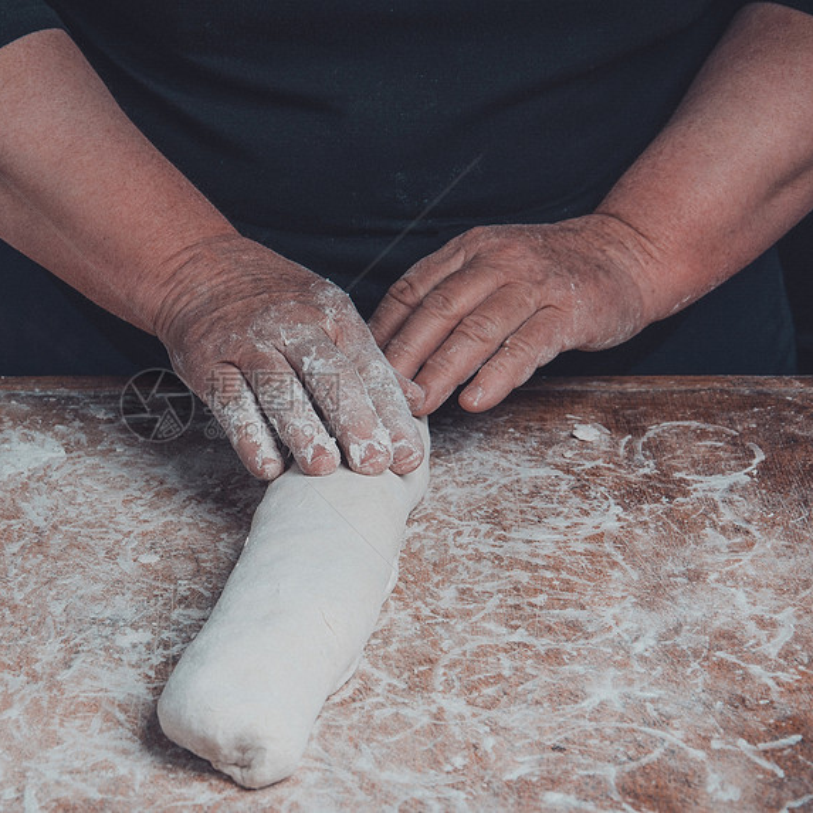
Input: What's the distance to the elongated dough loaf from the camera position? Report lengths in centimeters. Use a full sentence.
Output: The scene depth at the elongated dough loaf is 75.3 centimetres.
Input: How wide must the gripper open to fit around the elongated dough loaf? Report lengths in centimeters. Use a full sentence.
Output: The breadth of the elongated dough loaf is about 7.2 centimetres.
